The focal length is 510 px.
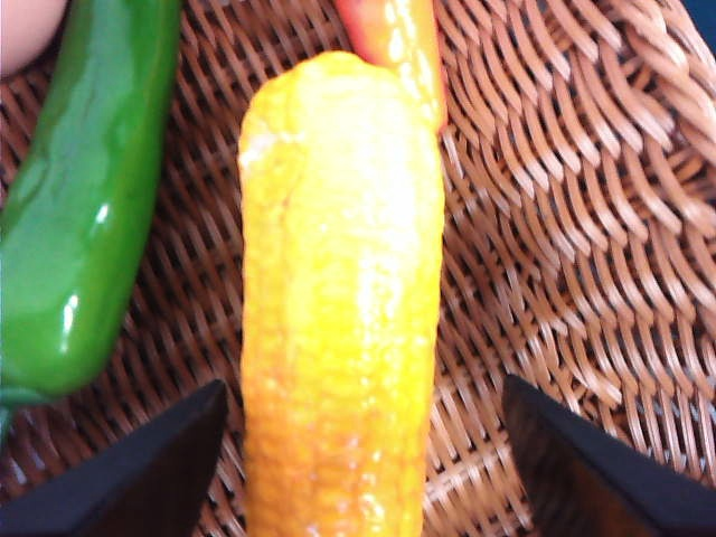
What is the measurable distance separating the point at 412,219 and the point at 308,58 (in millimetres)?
79

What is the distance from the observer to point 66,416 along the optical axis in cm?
14.6

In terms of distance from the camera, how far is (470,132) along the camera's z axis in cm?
15.1

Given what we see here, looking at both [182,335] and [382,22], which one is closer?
[382,22]

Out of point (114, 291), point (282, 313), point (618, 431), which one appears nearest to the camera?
point (282, 313)

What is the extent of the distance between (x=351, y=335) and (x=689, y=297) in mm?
83

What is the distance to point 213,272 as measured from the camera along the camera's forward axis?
150 millimetres

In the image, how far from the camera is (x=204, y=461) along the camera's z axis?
0.108 meters

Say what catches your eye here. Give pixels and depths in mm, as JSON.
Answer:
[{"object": "corn", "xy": [341, 303], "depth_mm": 100}, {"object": "green pepper", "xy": [77, 224], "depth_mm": 118}]

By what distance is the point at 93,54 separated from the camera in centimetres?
12.4

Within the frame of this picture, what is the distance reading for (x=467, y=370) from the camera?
155 millimetres

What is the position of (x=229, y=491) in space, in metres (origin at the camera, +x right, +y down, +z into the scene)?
(-0.039, 0.064, 0.148)

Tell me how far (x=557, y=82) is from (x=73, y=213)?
119 mm

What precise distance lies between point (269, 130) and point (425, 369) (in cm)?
6.0

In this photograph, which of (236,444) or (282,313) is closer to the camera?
(282,313)

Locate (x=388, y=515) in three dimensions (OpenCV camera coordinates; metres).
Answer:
(0.004, 0.050, 0.103)

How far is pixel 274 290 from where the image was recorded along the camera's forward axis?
0.105 meters

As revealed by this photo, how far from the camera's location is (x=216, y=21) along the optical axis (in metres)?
0.154
